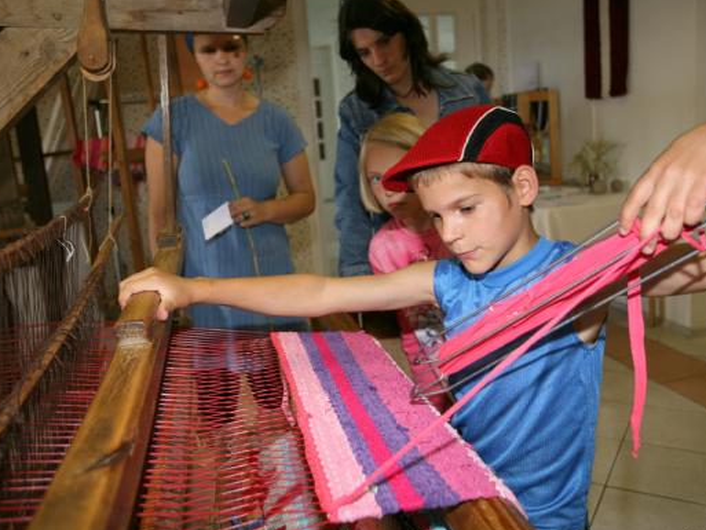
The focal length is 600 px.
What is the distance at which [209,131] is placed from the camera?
2146 mm

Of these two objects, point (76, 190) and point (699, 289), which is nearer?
point (699, 289)

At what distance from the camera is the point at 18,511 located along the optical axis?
0.82 metres

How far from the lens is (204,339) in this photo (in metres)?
1.60

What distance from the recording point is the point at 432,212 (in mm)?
1163

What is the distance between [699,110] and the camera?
3948 mm

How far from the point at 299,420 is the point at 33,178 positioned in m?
3.04

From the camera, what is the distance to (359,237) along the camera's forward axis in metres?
2.29

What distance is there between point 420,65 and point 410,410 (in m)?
1.51

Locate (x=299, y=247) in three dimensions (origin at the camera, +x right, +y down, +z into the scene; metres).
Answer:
(-0.54, -0.18, 6.10)

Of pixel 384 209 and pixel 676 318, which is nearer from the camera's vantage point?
pixel 384 209

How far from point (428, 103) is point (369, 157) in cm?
49

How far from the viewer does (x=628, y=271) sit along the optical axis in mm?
889

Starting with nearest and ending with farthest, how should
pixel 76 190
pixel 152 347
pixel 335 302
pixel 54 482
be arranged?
pixel 54 482, pixel 152 347, pixel 335 302, pixel 76 190

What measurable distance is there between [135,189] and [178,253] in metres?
4.07

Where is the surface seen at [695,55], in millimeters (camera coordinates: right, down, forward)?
(2269, -1385, 3901)

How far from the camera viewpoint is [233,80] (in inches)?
83.8

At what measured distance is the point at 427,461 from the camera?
0.86 m

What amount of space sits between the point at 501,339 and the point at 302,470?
40 cm

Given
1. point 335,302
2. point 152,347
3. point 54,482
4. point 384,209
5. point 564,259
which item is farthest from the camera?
point 384,209

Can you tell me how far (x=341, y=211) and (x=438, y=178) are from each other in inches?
47.7

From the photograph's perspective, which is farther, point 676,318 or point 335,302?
point 676,318

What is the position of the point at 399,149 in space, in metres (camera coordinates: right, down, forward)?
(0.14, -0.34, 1.77)
